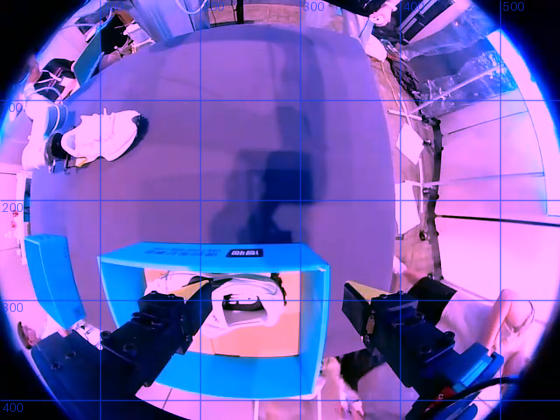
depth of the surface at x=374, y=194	14.7 inches
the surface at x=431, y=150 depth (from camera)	50.2 inches
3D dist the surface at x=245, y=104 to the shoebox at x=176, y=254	12.8 inches
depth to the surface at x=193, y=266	8.2 inches
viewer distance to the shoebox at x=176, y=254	10.2 inches
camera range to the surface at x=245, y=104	13.5 inches
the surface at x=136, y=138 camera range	12.6 inches
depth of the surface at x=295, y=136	14.0 inches
